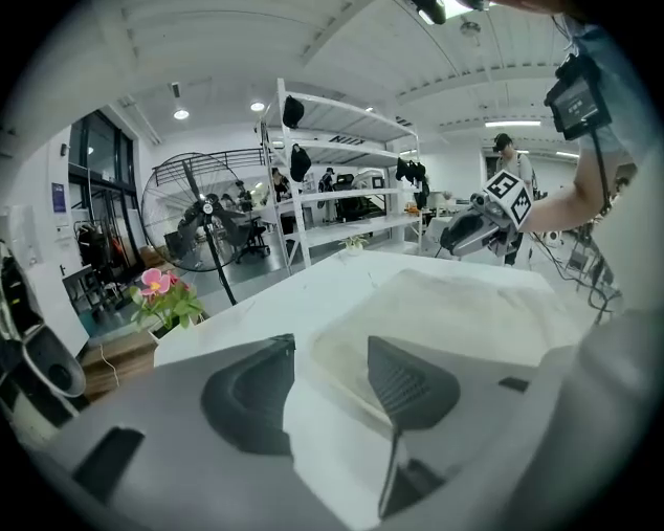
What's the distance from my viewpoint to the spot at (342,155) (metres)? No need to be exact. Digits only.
1.43
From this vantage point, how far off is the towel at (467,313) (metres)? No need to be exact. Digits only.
0.23
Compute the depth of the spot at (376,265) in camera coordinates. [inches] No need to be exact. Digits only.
19
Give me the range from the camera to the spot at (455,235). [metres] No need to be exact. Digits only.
0.28
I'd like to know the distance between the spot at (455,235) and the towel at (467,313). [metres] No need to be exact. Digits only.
0.16
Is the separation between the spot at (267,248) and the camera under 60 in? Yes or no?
No.
